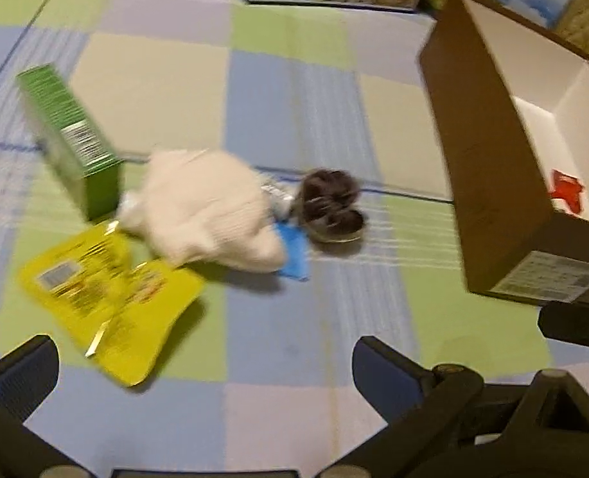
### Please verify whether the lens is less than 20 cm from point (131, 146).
No.

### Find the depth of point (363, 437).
30 cm.

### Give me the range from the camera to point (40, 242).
30 cm.

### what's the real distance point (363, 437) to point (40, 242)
26 cm.

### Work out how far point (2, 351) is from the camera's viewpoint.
25 cm.

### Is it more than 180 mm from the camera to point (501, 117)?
Yes.

